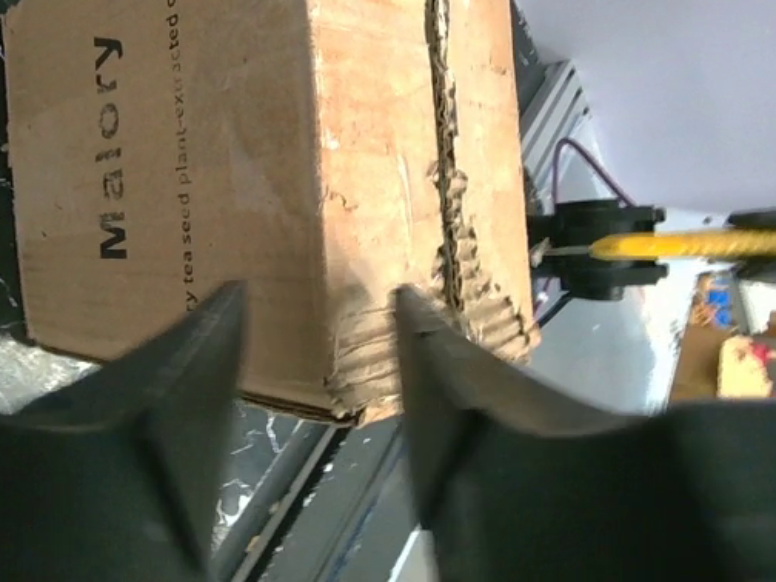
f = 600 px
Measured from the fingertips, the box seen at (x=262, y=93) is 5 centimeters away.
